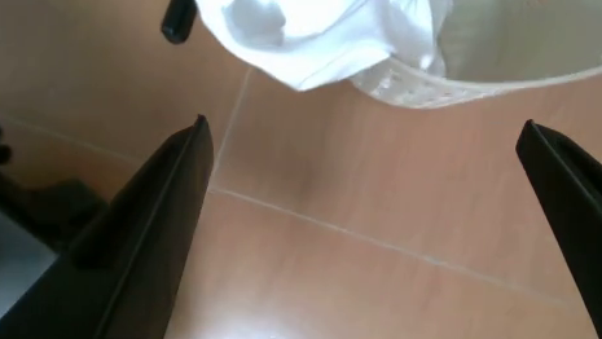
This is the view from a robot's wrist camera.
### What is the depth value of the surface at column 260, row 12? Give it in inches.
15.3

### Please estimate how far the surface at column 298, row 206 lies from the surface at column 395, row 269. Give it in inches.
7.5

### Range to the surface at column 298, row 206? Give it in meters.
0.686

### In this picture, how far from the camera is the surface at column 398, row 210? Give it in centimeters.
68.2

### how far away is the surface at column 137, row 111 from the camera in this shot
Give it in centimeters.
70.1

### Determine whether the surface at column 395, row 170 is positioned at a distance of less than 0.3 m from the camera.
no

